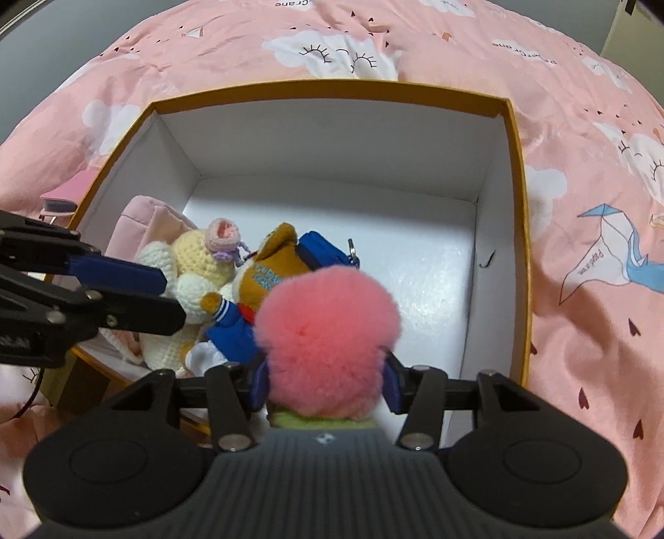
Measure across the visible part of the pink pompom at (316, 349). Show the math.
Actual size ≈ 5.2 cm
Opposite edges: (265, 353), (395, 343)
Apparent size = √((395 − 265)² + (353 − 343)²) = 130 px
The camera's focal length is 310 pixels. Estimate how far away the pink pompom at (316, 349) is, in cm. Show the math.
Depth = focal length × actual size / apparent size = 310 × 5.2 / 130 = 12.4 cm
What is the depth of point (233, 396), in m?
0.08
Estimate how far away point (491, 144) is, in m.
0.19
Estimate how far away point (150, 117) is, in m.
0.23
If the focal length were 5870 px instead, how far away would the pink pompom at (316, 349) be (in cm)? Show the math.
Depth = focal length × actual size / apparent size = 5870 × 5.2 / 130 = 234.8 cm
